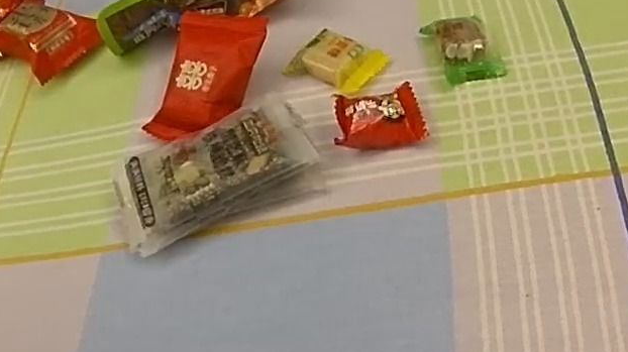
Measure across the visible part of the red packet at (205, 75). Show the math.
Real span ~ 3.7 cm
Endpoints: (171, 63), (246, 89)
Span in the image = sqrt((246 - 171)**2 + (89 - 63)**2) = 79 px
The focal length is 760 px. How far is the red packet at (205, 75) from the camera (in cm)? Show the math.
Depth = focal length * real span / span in the image = 760 * 3.7 / 79 = 35.6 cm
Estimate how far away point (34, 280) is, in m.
0.333
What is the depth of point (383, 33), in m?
0.367
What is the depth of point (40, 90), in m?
0.414
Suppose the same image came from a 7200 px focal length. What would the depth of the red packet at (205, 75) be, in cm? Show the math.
Depth = focal length * real span / span in the image = 7200 * 3.7 / 79 = 337.2 cm
